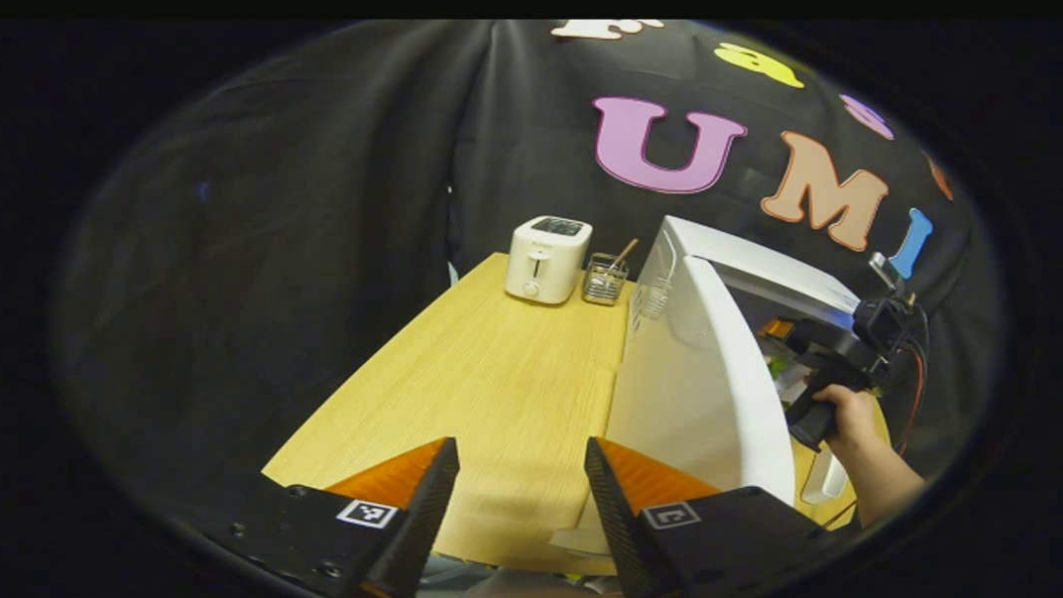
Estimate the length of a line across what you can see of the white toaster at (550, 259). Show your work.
Physical span ≈ 13.9 cm
Endpoints: (509, 249), (581, 267)
Span in the image = sqrt((581 - 509)^2 + (267 - 249)^2) = 74 px
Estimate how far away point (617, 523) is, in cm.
8.0
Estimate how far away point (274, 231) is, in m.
0.364
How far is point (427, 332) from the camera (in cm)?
49.5
